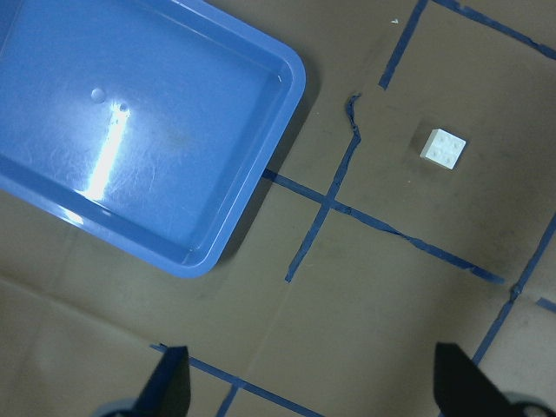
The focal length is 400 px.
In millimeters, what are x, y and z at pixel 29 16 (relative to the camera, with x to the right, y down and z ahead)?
(-267, -205, 427)

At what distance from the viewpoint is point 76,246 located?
1.517 ft

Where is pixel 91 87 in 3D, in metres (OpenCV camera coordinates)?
(-0.203, -0.131, 0.436)

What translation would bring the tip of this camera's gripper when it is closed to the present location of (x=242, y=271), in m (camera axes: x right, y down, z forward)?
(-0.054, 0.014, 0.302)

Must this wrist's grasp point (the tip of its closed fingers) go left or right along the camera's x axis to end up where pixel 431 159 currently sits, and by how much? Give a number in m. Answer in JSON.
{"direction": "right", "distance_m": 0.146}

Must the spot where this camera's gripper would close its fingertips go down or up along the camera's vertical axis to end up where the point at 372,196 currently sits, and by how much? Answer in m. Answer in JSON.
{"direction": "up", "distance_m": 0.071}

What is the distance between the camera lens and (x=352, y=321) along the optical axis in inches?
18.44

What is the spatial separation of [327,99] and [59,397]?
47.6 centimetres

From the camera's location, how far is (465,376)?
0.122 meters

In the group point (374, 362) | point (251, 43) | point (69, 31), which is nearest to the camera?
point (251, 43)

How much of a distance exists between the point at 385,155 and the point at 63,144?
354mm

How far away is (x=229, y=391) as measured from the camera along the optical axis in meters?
0.484

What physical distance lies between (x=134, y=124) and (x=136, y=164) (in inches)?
1.71

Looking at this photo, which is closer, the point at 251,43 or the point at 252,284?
the point at 251,43

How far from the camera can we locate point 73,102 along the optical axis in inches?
17.26

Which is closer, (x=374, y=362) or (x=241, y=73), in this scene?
(x=241, y=73)

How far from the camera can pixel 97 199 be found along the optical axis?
0.453m

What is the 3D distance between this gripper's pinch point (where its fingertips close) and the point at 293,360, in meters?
0.339

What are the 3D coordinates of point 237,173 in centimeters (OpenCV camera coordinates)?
(-4.7, -3.9, 44.6)

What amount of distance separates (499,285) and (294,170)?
26.7 cm

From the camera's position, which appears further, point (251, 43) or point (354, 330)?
point (354, 330)

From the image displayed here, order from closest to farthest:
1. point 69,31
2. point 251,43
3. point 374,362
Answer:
point 251,43 → point 69,31 → point 374,362

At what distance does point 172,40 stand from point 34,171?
8.36 inches

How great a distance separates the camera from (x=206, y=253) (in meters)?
0.433

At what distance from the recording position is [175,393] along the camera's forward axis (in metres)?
0.127

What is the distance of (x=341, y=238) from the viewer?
45.5 centimetres

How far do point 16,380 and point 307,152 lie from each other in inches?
17.58
